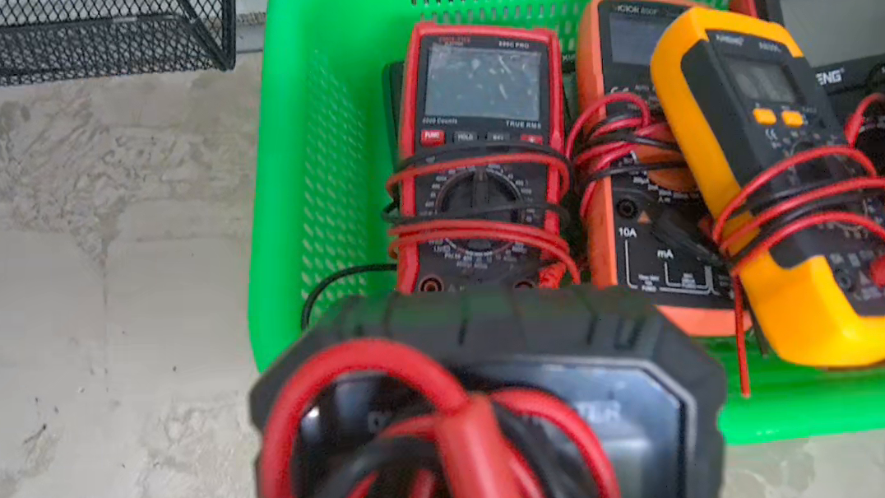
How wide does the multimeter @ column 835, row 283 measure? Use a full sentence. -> In reality, the multimeter @ column 835, row 283 is 2.2 inches wide.
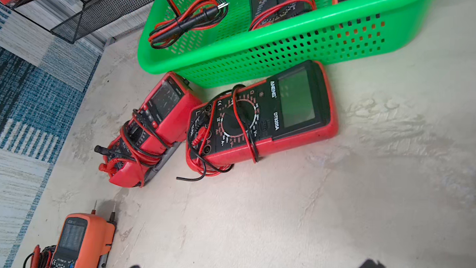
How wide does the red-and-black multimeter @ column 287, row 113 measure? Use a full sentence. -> In reality, the red-and-black multimeter @ column 287, row 113 is 3.5 inches wide.
